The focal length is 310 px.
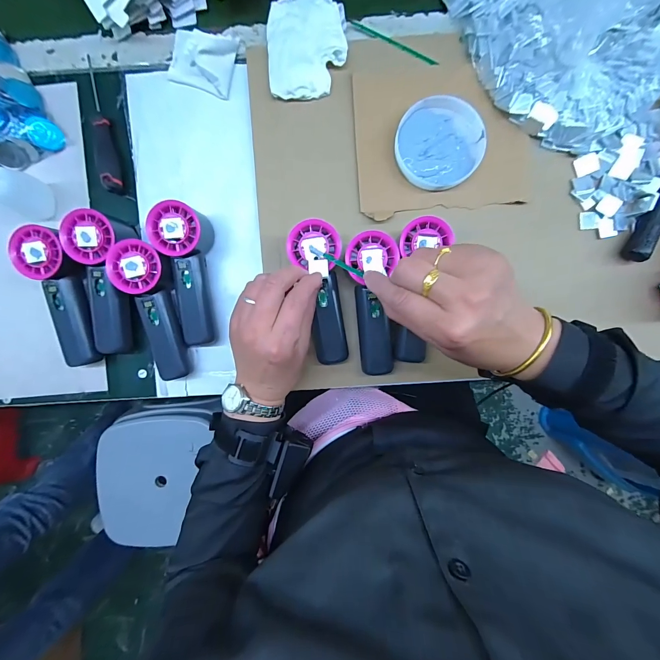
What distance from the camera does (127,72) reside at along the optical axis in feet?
1.255

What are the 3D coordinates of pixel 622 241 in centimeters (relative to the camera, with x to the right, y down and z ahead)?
(34.8, -10.6, 37.3)

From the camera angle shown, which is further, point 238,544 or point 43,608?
point 43,608

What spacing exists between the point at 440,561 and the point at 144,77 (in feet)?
1.867

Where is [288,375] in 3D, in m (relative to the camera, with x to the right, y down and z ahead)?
(-0.041, 0.045, 0.308)

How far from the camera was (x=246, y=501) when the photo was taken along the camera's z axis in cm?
31.9

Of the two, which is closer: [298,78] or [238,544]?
[238,544]

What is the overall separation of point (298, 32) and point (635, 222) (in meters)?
0.455

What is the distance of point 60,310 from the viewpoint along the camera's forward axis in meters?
0.353

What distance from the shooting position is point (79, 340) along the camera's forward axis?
358mm

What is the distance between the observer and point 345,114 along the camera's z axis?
0.374 metres

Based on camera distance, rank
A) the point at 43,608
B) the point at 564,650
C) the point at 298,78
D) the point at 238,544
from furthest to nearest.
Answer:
the point at 43,608 > the point at 298,78 > the point at 238,544 > the point at 564,650

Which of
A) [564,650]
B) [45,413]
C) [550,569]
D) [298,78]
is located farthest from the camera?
[45,413]

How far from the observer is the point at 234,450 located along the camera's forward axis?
311 mm

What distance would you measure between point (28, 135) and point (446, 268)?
1.610ft

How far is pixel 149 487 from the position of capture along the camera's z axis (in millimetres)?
712

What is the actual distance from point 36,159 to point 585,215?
2.185ft

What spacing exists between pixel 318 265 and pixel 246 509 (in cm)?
26.3

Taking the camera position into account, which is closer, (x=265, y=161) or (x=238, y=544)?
(x=238, y=544)

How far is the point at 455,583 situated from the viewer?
0.173 metres

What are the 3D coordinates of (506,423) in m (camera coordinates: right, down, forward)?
(0.633, 0.333, 1.119)

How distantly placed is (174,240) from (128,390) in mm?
195

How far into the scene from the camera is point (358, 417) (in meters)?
0.413
